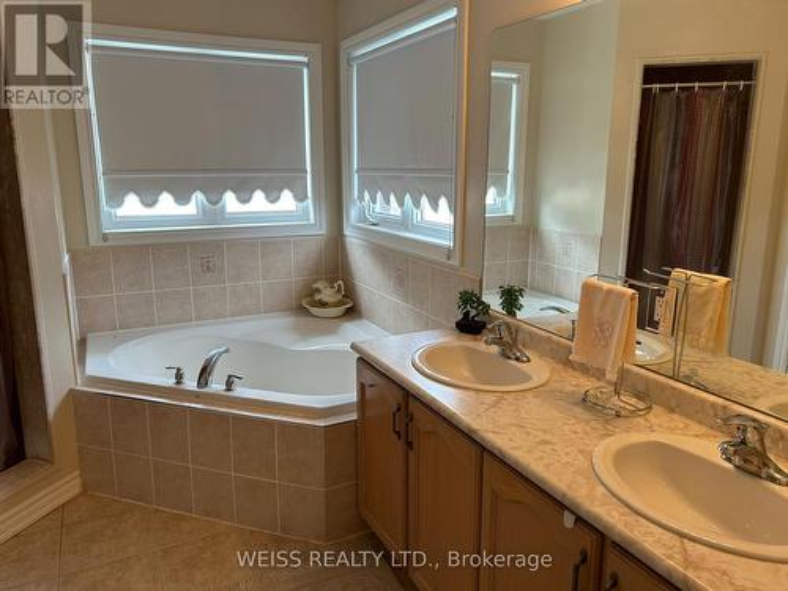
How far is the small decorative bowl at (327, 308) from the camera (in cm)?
351.8
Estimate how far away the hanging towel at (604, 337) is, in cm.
162.6
